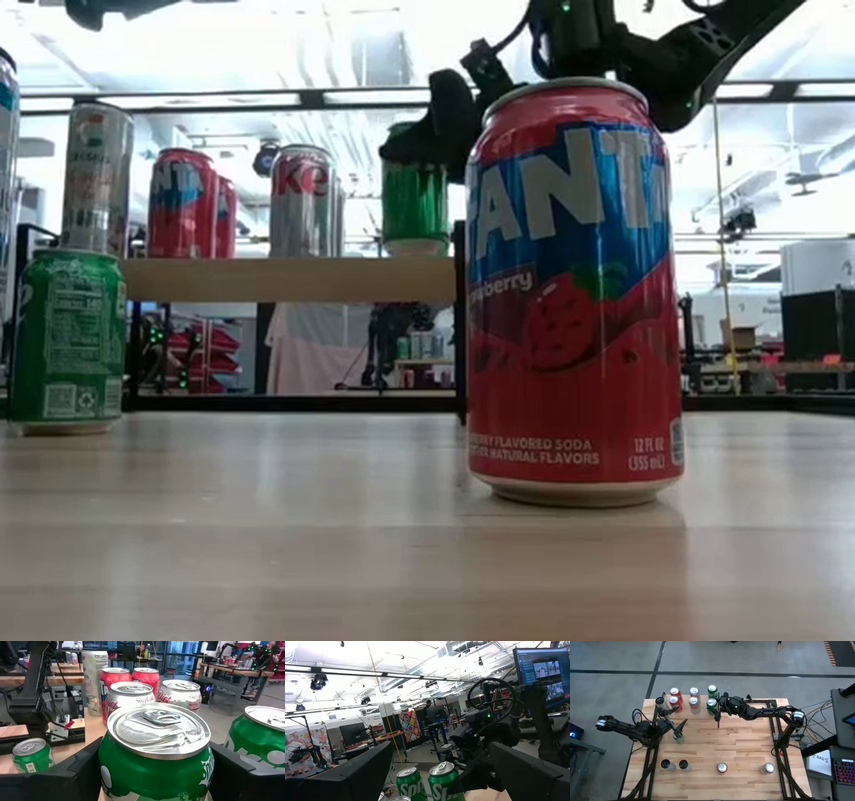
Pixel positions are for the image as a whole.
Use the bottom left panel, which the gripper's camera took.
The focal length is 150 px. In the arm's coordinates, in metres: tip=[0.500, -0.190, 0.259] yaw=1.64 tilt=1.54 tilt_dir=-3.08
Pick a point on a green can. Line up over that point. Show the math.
Green can: pixel (153, 757)
Spot straight below the gripper: (155, 743)
Offset right in the picture: about -0.007 m
Offset up in the picture: about -0.047 m
Picture right, in the arm's axes = (cos(yaw), sin(yaw)) = (cos(1.64), sin(1.64)) = (-0.069, 0.998)
Picture up, in the arm's axes = (-sin(yaw), cos(yaw)) = (-0.998, -0.069)
Move = offset right * picture right + offset up * picture up = -0.007 * (-0.069, 0.998) + (-0.047) * (-0.998, -0.069) = (0.047, -0.004) m
New position = tip + move = (0.500, -0.190) + (0.047, -0.004) = (0.547, -0.194) m
Distance to move = sqrt(0.047^2 + (-0.004)^2) = 0.047 m
Lined up to begin with (within 0.02 m)? 0.047 >= 0.02, so no
